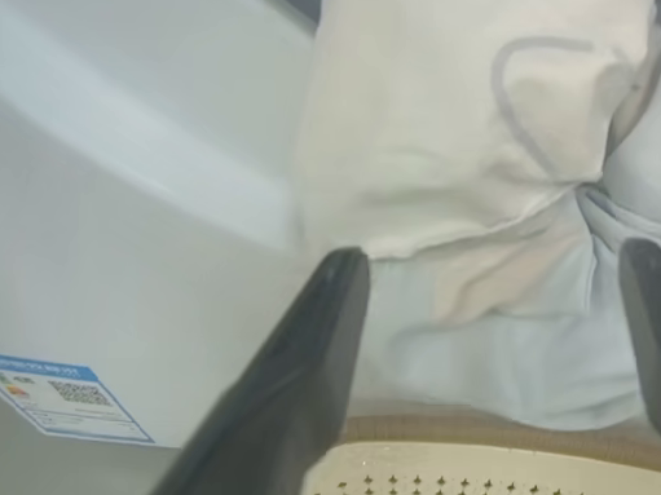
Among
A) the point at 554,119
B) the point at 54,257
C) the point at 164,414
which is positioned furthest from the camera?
the point at 164,414

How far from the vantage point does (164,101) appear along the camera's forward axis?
0.655 ft

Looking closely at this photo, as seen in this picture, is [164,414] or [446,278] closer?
[446,278]

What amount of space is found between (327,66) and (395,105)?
1.7cm

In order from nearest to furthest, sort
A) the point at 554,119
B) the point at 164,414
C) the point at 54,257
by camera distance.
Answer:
the point at 554,119, the point at 54,257, the point at 164,414

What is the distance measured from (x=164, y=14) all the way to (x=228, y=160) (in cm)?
5.5

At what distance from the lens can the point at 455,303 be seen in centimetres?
14.1

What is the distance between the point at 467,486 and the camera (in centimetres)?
33.6

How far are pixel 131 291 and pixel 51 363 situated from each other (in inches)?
3.92

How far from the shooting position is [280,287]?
25.1 cm

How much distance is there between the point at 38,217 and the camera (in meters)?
0.241

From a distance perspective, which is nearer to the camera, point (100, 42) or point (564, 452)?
point (100, 42)

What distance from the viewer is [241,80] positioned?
189 mm

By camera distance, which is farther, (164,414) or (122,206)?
(164,414)

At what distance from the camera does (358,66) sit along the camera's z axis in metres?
0.129

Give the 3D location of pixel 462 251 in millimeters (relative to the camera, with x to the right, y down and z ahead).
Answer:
(28, 1, 139)

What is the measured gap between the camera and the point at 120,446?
0.456m

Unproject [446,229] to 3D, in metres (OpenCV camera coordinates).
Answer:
(0.024, -0.003, 0.134)

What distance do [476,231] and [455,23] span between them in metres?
0.044

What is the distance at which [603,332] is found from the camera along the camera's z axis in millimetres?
143

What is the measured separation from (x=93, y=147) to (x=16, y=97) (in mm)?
24

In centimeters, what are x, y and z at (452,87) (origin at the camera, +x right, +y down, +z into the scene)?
(2.3, -3.1, 11.9)
